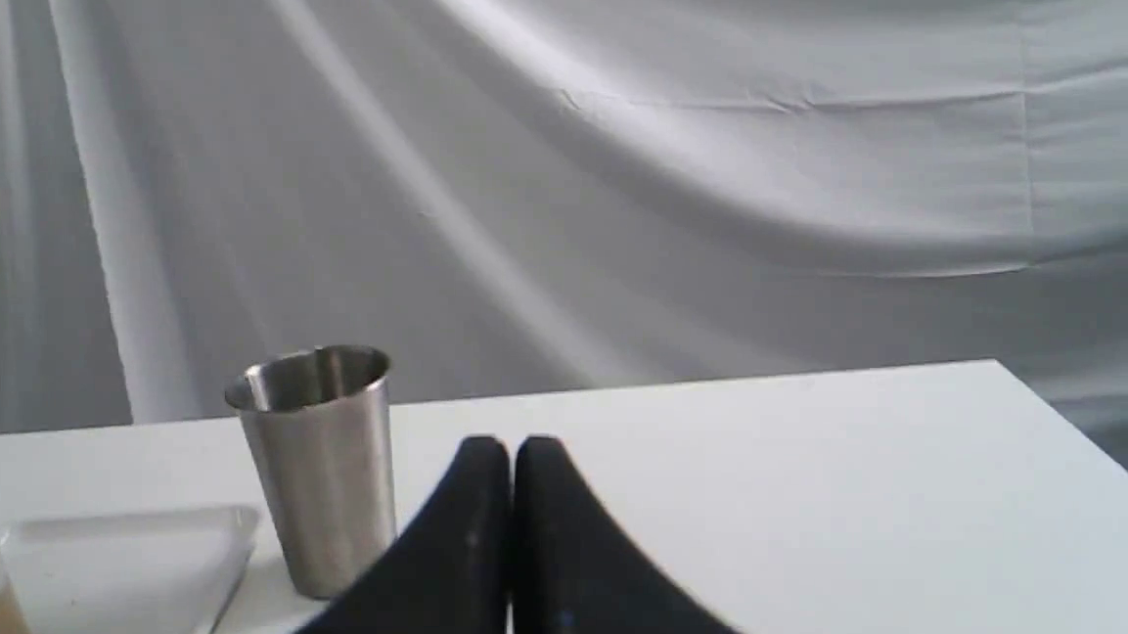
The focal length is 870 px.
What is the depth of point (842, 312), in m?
1.175
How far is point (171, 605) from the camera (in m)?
0.498
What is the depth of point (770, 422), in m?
0.662
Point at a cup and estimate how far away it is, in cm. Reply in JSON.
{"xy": [319, 463], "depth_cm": 45.7}
